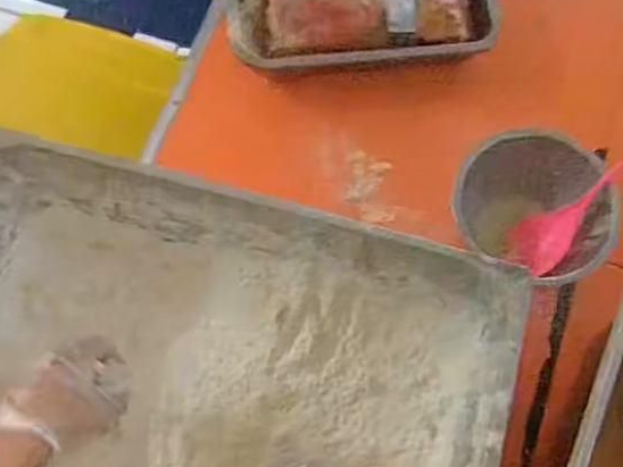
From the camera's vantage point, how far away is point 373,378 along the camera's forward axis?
26.61 inches

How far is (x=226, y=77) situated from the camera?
0.785 m

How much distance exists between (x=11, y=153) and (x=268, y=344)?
0.993ft

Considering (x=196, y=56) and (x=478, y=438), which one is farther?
(x=196, y=56)

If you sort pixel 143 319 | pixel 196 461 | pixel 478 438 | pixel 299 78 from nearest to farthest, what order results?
pixel 478 438 < pixel 196 461 < pixel 143 319 < pixel 299 78

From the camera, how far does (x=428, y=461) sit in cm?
62.5

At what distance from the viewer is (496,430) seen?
0.524 meters

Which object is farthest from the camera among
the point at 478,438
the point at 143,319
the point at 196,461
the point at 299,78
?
the point at 299,78

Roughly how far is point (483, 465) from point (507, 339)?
0.110 metres

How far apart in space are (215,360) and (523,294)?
1.038 ft

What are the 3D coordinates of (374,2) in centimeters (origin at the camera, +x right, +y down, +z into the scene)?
(7.2, -25.5, 75.7)

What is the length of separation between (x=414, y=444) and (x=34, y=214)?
1.508 feet

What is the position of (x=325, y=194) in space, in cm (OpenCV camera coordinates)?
(1.8, -4.4, 78.9)

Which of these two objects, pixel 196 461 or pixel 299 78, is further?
pixel 299 78

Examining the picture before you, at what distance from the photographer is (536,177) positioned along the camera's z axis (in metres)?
0.717

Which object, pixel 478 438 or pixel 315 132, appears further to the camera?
pixel 315 132

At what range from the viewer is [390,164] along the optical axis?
2.550ft

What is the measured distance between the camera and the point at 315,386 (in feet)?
2.164

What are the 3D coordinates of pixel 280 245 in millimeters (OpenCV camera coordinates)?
(-30, 14, 636)

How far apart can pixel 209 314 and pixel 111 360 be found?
0.471 ft

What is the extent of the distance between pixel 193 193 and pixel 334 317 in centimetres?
19.4

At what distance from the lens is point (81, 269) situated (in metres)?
0.703

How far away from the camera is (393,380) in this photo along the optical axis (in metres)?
0.676
